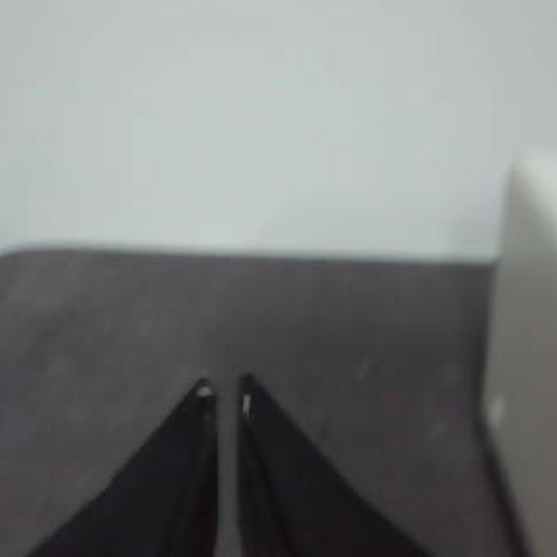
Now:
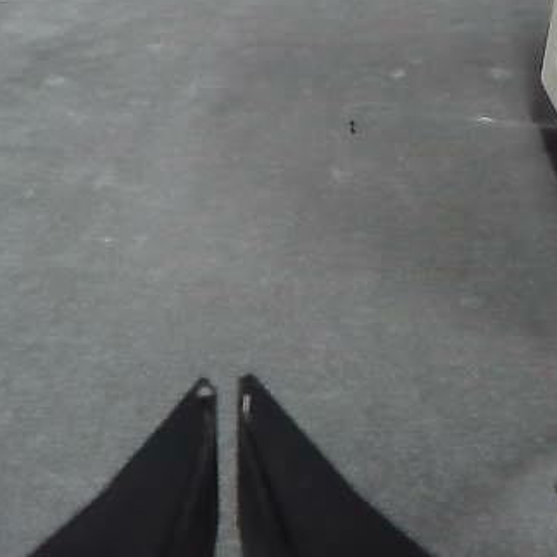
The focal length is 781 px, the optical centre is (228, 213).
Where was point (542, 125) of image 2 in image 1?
[483, 445]
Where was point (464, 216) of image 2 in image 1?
hidden
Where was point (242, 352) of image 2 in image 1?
out of view
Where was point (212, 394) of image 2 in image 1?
on the gripper
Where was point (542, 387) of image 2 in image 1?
out of view
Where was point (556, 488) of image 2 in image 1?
out of view
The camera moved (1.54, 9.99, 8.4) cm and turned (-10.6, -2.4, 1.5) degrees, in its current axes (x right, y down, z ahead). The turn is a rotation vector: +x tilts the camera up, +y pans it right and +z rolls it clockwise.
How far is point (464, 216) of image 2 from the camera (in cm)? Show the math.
Match in image 1: hidden, so can't triangulate
Estimated depth ~ 37.6 cm
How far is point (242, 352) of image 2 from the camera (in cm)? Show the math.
Match in image 1: out of view, so can't triangulate
Estimated depth ~ 30.4 cm
